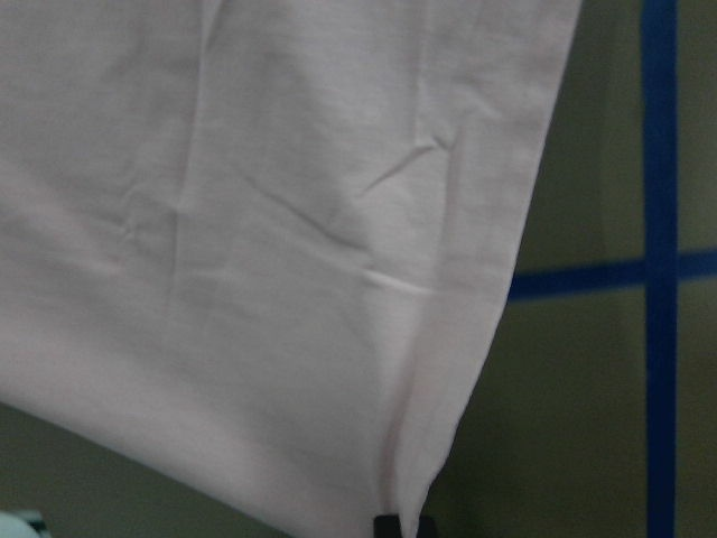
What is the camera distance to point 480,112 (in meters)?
0.158

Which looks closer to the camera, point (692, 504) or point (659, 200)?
point (659, 200)

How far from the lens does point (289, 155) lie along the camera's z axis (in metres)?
0.166

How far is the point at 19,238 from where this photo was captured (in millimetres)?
187

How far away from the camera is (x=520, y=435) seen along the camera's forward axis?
0.190 meters

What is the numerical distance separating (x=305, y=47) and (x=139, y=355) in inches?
5.03

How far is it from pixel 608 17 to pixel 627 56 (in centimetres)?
1.2

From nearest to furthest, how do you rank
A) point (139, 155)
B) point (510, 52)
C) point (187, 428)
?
1. point (510, 52)
2. point (139, 155)
3. point (187, 428)

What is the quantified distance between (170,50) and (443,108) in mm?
86

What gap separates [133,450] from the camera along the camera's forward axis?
0.203 metres

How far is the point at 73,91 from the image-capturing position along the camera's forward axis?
16.7cm

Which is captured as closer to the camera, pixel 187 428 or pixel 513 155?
pixel 513 155

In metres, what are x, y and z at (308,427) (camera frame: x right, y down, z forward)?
(-0.018, 0.057, 0.184)

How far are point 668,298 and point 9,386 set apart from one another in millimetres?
242

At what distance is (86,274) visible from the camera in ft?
0.627

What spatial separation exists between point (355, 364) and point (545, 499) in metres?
0.093

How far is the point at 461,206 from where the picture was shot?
0.550 feet

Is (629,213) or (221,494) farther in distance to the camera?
(221,494)

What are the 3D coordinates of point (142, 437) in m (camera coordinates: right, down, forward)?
(-0.084, 0.066, 0.201)

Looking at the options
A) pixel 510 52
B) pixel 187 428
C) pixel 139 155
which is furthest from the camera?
pixel 187 428

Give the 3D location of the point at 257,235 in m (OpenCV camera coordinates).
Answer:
(-0.035, -0.011, 0.178)

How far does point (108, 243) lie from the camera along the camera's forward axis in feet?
0.609
